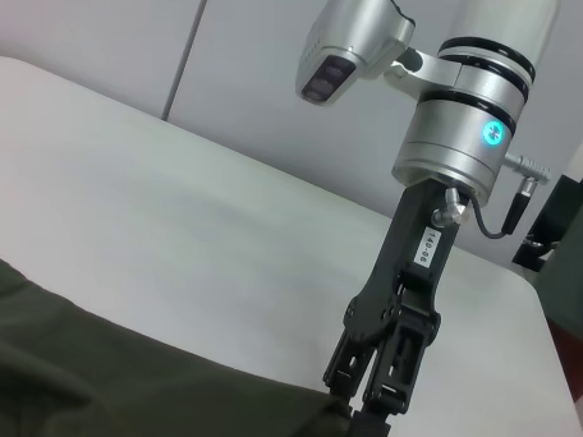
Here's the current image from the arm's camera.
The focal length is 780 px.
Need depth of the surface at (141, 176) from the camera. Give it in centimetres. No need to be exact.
65
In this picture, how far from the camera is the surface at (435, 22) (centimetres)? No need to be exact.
73
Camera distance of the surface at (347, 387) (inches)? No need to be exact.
18
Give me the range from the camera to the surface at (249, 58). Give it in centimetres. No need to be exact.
76
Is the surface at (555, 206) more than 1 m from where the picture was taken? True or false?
True
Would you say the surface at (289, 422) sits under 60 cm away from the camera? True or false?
True
